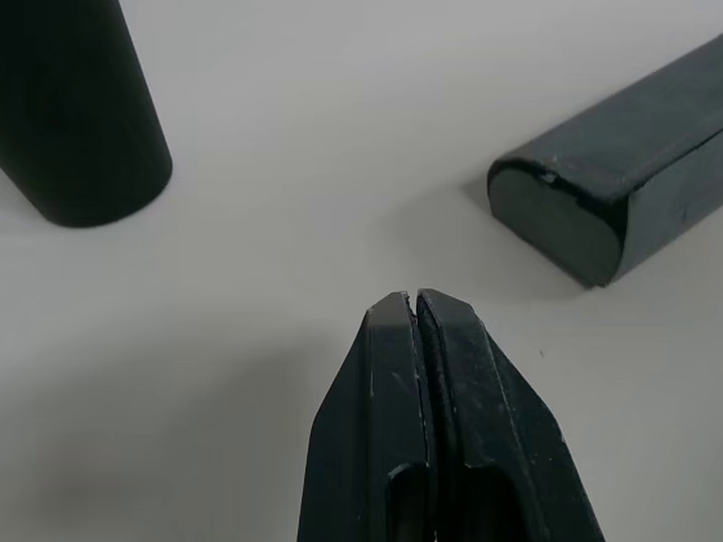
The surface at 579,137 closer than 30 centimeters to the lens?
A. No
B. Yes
B

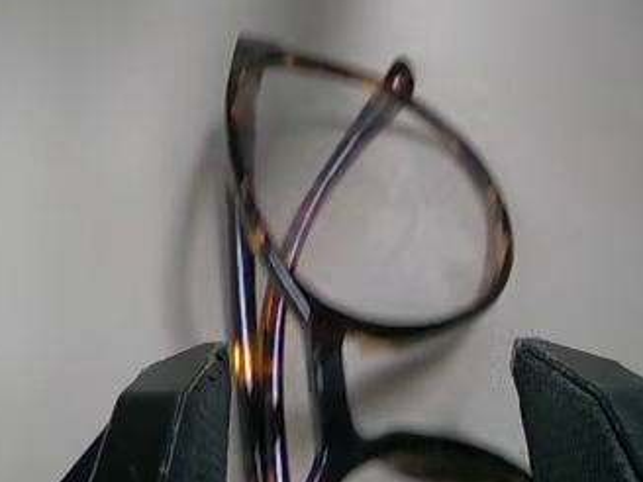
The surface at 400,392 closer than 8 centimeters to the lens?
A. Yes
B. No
B

